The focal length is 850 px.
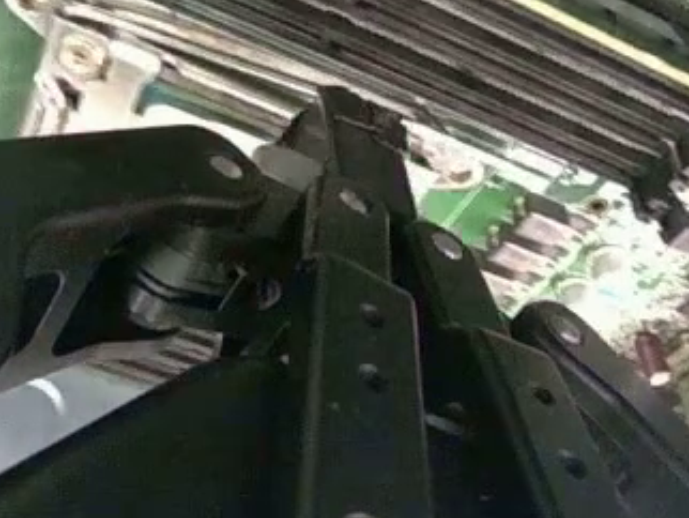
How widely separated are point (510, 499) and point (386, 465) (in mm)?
17

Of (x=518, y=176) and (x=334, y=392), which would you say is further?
(x=518, y=176)

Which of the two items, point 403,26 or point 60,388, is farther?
point 60,388

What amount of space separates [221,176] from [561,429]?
49 millimetres

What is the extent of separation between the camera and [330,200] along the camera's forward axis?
0.376 feet

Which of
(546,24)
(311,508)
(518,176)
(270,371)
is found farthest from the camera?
(518,176)

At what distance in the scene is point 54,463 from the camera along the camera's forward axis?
6.6cm

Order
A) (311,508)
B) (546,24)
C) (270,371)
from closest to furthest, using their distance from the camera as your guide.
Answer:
(311,508) < (270,371) < (546,24)

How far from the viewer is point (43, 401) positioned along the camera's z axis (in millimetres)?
235

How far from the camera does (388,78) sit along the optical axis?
0.536 ft

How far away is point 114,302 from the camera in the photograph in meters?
0.106

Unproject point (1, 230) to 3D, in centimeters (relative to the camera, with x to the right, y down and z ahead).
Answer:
(-3.2, -0.3, 7.8)

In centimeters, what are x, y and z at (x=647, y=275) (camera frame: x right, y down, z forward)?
(7.1, 0.3, 20.5)

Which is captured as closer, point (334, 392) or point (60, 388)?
point (334, 392)

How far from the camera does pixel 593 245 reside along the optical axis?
0.652ft

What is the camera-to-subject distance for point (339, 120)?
143mm

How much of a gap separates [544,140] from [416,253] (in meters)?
0.065

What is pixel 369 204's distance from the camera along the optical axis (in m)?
0.120

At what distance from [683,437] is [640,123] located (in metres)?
0.076

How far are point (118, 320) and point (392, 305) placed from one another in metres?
0.035

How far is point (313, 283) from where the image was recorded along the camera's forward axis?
0.093 metres

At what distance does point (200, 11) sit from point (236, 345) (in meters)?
0.075

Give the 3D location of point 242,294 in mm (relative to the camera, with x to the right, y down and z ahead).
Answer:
(-13, 5, 112)
